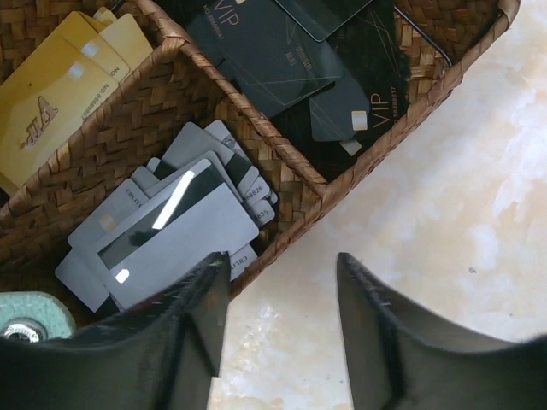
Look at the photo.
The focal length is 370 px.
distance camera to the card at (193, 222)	20.9 cm
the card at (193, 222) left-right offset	5.1 cm left
